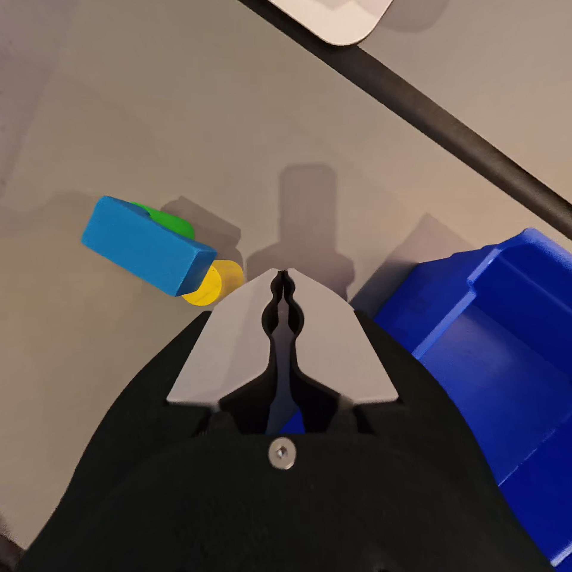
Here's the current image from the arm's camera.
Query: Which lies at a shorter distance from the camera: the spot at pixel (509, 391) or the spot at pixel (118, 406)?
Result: spot at pixel (118, 406)
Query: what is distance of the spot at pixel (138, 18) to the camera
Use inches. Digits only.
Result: 7.9
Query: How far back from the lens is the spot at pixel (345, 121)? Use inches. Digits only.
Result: 7.9
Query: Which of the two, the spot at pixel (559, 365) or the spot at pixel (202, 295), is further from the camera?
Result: spot at pixel (559, 365)
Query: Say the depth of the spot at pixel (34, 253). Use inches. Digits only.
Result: 9.1
